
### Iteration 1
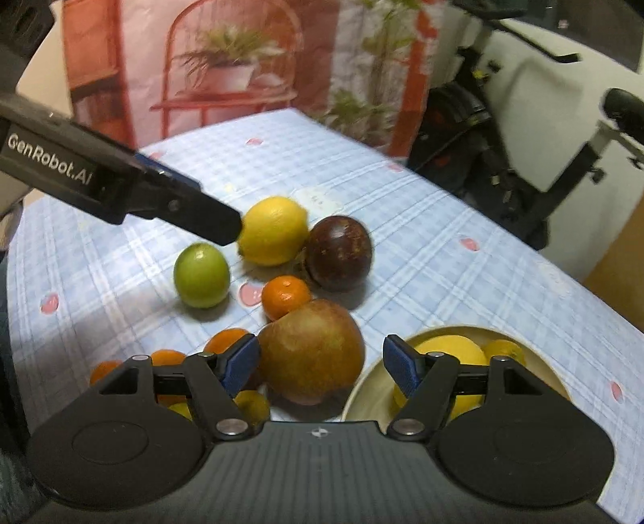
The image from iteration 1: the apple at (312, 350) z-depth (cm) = 13.6
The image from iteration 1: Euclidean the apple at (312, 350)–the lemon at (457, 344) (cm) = 9.0

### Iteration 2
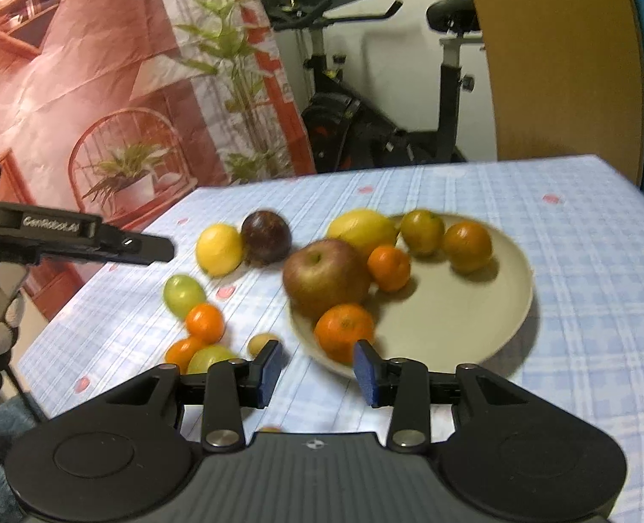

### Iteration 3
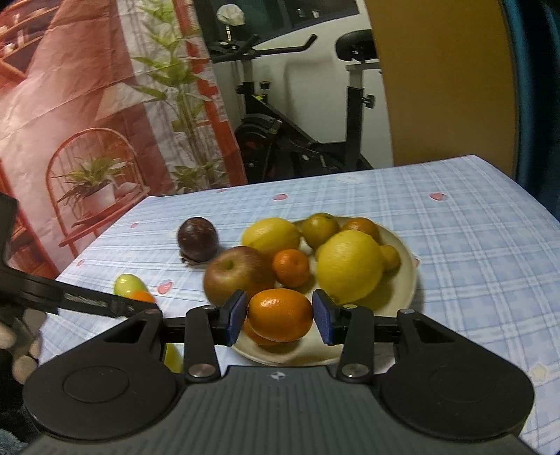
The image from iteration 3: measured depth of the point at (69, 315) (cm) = 30.1
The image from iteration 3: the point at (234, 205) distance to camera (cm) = 48.1

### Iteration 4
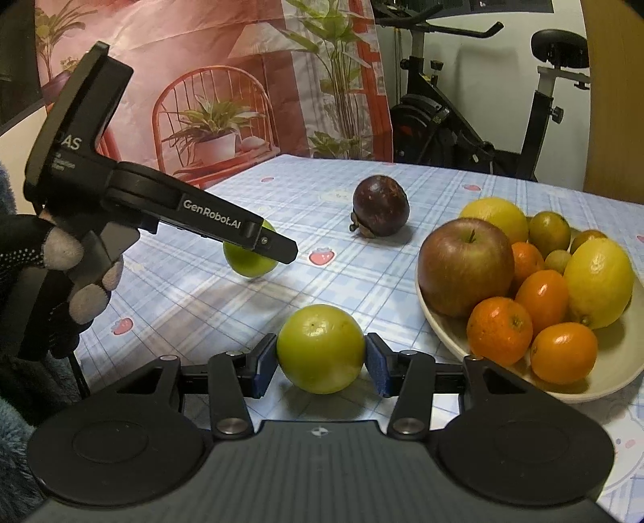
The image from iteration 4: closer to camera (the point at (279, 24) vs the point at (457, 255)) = point at (457, 255)
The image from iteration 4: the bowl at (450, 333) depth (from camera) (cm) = 16.6

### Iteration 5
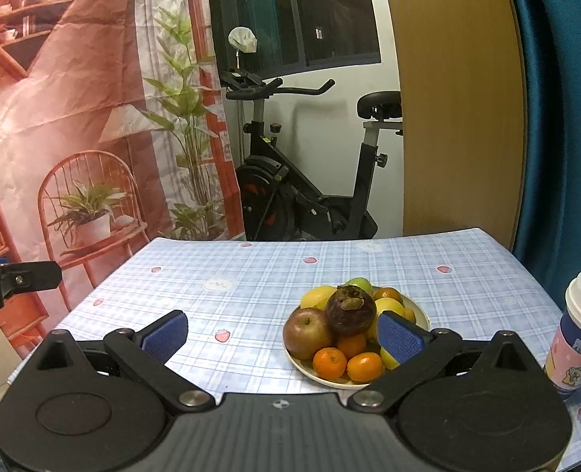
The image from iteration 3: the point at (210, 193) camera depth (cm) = 57.6
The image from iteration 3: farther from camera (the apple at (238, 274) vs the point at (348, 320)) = apple at (238, 274)
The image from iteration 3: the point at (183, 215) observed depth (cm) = 50.9
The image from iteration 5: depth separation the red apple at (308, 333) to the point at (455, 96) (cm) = 20.0
